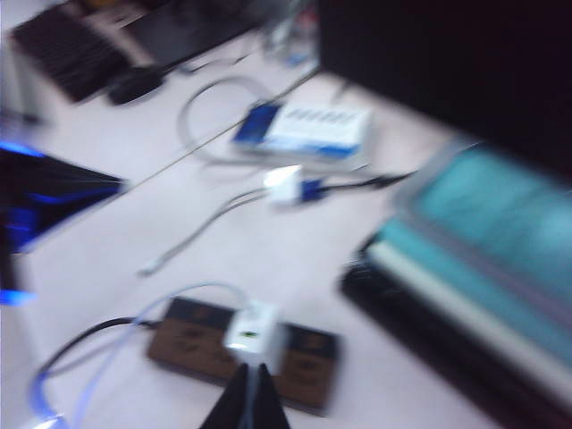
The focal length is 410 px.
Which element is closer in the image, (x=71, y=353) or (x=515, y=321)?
(x=515, y=321)

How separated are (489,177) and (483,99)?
0.477 feet

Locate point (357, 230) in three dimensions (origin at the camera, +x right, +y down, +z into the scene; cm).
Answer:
(9.0, 2.3, 55.0)

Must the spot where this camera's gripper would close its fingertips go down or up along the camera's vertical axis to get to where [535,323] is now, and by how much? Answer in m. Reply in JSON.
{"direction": "down", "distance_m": 0.051}

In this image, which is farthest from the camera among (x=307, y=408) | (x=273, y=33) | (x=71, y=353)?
(x=273, y=33)

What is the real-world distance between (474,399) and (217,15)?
908 mm

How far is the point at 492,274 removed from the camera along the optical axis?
0.348m

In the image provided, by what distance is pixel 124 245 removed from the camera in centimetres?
59.0

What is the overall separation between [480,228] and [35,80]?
98.3cm

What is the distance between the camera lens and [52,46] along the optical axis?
3.020 ft

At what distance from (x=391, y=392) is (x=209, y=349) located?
0.195 m

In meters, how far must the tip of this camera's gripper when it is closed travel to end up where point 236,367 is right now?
0.351

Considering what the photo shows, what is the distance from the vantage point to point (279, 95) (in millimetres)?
762

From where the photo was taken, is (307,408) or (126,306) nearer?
(307,408)

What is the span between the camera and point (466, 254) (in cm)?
36.4

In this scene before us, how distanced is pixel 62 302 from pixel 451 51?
1.773ft

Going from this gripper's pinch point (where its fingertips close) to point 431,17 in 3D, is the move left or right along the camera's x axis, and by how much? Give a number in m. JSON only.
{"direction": "right", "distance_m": 0.103}

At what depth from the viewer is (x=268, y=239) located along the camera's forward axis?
22.09 inches

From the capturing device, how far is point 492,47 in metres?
0.258

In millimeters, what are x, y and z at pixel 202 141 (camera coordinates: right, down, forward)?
(-156, -125, 713)

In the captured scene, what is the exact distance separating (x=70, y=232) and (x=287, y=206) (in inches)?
13.14

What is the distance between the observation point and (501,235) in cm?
37.0

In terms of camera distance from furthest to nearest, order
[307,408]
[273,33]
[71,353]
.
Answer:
[273,33], [71,353], [307,408]

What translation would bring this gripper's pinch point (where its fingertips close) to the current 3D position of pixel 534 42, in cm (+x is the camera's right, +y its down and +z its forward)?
(15.0, -13.7, 14.1)

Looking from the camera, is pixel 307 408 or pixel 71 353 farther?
pixel 71 353

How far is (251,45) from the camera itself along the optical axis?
0.878 m

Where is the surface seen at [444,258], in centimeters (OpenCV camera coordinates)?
(14.0, 4.2, 37.3)
